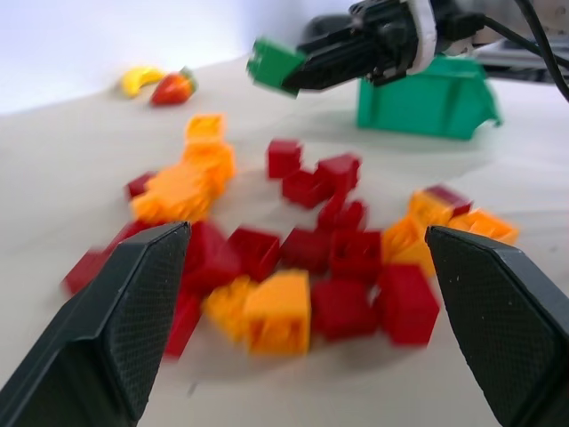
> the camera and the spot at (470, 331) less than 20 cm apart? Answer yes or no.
Yes.
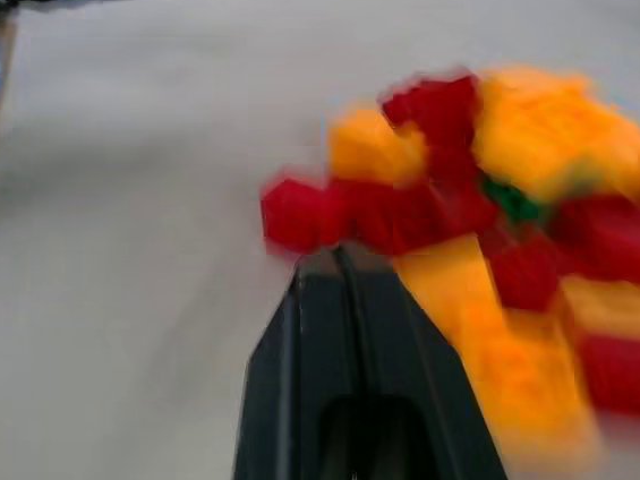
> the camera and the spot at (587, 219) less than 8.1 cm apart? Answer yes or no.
No.
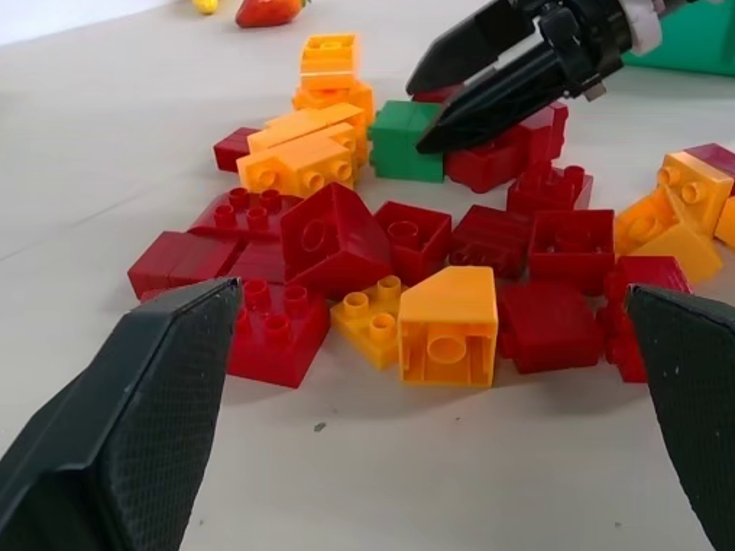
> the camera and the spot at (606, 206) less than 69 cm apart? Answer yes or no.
Yes.
